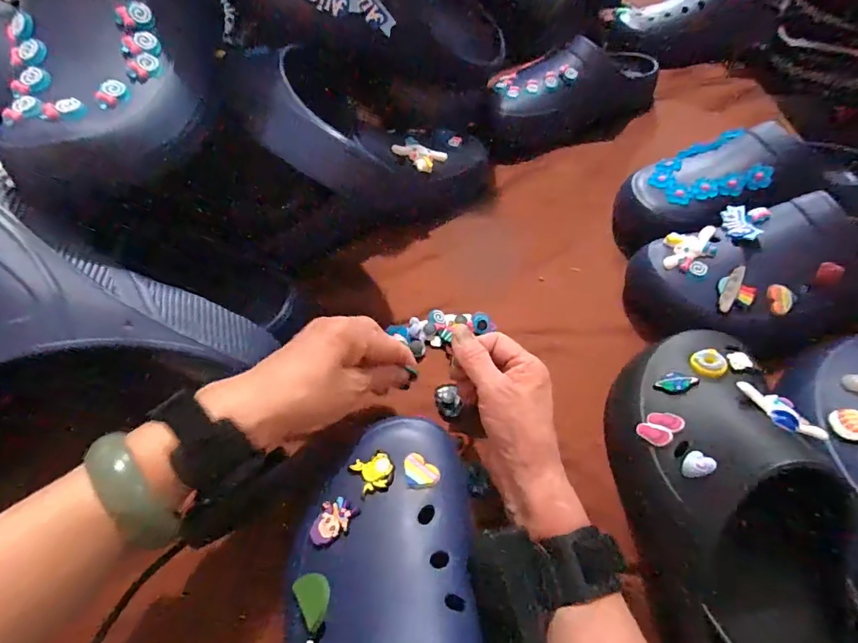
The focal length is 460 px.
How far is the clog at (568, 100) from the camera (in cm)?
59.6
